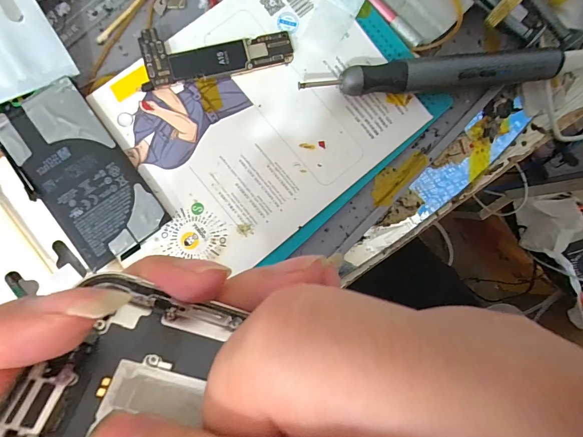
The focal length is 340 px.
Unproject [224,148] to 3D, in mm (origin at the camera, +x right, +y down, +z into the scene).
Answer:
(-35, -37, 179)

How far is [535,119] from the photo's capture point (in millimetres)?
211

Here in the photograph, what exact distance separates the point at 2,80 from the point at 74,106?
0.100ft

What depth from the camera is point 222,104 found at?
18.1 centimetres

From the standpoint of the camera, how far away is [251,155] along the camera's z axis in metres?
0.18

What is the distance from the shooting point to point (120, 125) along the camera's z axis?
17.4 cm

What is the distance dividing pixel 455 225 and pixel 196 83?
100.7cm

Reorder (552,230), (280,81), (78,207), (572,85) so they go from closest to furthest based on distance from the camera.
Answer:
(78,207), (280,81), (572,85), (552,230)

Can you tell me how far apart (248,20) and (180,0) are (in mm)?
41

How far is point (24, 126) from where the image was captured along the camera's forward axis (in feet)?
0.54

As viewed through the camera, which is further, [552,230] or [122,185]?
[552,230]

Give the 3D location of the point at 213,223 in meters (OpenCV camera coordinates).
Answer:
(-0.040, 0.002, 0.173)

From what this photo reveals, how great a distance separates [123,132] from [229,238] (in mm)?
76

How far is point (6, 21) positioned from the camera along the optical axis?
0.16 m

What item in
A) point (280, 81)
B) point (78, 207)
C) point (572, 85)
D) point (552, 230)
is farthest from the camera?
point (552, 230)

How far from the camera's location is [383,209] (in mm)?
186

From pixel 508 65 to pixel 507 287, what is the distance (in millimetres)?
839

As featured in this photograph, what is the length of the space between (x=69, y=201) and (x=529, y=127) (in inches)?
10.27

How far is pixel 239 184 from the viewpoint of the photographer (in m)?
0.18

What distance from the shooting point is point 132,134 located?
17.5 centimetres

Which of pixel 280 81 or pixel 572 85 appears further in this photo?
pixel 572 85

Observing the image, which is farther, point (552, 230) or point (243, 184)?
point (552, 230)

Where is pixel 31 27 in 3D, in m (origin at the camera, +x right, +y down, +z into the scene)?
(-0.123, -0.090, 0.162)
